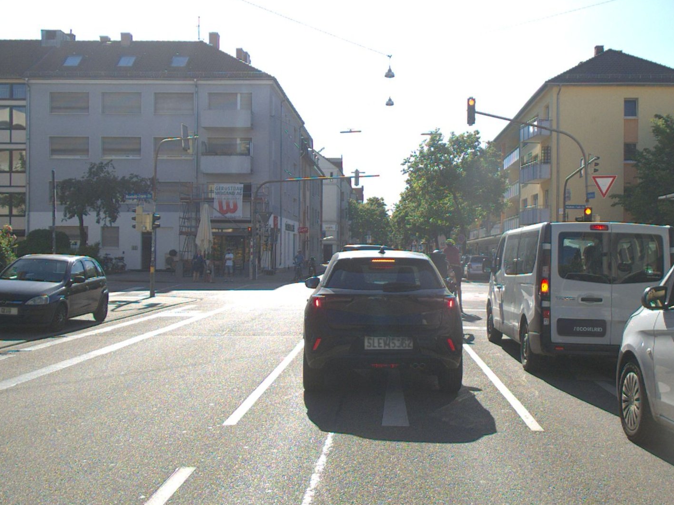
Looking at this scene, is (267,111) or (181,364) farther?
(267,111)

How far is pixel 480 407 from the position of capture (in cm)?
776

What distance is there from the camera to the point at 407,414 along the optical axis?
7.33 m

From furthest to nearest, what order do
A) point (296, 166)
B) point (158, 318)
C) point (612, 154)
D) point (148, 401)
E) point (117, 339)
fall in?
point (296, 166) > point (612, 154) > point (158, 318) > point (117, 339) > point (148, 401)

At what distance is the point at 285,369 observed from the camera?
1021 centimetres

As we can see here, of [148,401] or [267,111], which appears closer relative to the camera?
[148,401]

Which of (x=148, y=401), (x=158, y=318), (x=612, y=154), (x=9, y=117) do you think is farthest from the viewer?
(x=9, y=117)

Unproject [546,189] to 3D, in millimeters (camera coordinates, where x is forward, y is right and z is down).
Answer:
(52857, 14537, -4153)

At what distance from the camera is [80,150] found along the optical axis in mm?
51953

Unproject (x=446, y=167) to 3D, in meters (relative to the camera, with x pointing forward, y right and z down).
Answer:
(57.05, 8.18, -6.01)

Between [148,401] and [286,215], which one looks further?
[286,215]

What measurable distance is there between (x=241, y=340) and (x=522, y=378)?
5812 millimetres

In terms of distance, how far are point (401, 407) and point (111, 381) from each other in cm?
381

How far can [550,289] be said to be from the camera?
9.64m

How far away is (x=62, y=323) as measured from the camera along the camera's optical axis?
15388mm

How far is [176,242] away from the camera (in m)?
51.3

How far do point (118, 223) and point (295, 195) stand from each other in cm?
1709

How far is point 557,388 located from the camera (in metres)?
8.91

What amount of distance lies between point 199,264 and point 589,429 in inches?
1424

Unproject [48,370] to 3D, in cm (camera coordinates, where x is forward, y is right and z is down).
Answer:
(1048, -385, 150)

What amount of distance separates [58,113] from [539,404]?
49769 millimetres

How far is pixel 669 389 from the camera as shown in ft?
19.2

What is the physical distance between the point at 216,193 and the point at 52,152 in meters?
12.2
